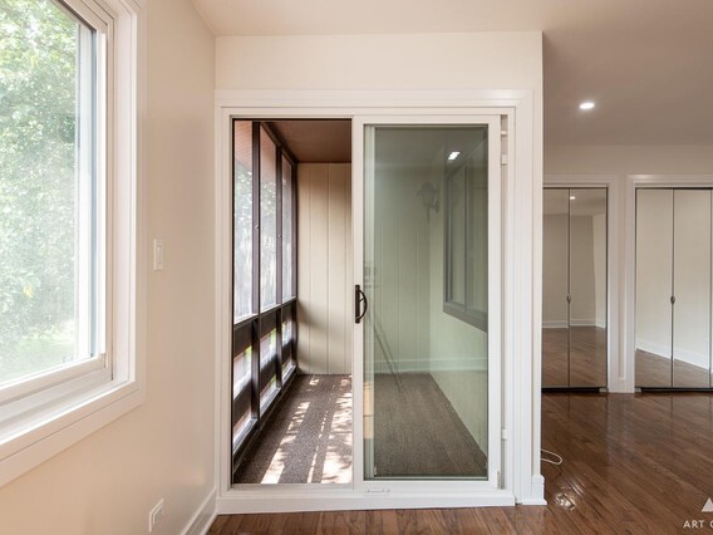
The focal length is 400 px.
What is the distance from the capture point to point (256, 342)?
322cm

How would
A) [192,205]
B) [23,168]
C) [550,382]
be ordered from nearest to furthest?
[23,168], [192,205], [550,382]

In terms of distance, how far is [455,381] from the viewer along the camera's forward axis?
2.24 meters

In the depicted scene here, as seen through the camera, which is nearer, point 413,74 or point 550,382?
point 413,74

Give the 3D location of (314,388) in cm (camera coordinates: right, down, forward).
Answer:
(-45, 131, 430)

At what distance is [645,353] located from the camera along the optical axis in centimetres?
413

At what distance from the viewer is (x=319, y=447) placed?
9.43 feet

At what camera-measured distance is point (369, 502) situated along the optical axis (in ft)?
7.06

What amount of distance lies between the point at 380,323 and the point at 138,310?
1.20 meters

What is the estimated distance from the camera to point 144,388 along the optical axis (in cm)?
151

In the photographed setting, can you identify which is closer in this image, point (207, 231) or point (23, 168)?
point (23, 168)

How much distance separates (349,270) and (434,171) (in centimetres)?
274

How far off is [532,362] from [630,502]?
0.97 m

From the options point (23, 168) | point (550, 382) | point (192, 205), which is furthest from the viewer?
point (550, 382)

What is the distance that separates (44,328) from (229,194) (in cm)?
119

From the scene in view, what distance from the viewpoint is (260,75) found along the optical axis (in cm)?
221

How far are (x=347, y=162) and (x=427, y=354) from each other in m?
3.19

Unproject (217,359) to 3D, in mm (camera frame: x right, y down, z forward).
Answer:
(-756, 505, 2208)

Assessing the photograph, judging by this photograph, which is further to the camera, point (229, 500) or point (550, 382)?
point (550, 382)

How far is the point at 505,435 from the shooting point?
2.14 m

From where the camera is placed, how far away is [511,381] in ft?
7.00

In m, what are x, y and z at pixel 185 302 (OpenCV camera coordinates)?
(-0.78, 0.16, 1.85)

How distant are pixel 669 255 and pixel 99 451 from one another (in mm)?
5112
